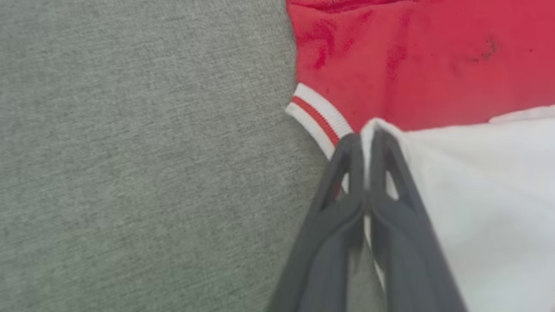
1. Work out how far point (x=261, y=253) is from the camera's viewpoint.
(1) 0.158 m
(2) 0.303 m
1
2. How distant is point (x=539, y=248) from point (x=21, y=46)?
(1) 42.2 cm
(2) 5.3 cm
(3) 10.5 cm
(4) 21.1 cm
4
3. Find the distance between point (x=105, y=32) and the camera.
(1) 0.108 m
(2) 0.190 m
2
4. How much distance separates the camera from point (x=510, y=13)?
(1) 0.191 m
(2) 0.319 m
1
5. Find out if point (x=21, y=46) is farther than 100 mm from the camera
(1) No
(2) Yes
2
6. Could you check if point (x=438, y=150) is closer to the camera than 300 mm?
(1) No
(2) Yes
2
